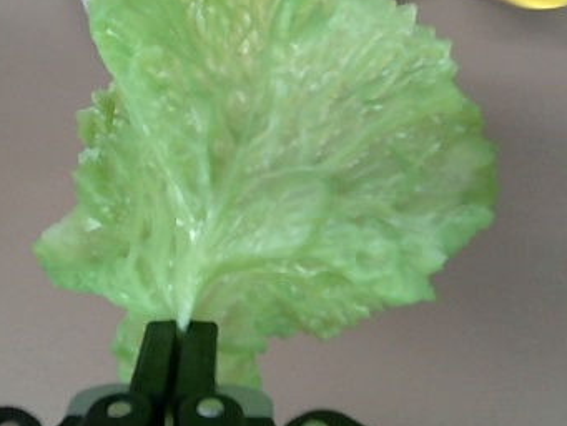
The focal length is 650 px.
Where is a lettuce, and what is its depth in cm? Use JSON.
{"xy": [283, 170], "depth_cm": 16.0}
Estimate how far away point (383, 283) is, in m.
0.164
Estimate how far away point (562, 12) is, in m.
0.403
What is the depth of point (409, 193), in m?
0.162
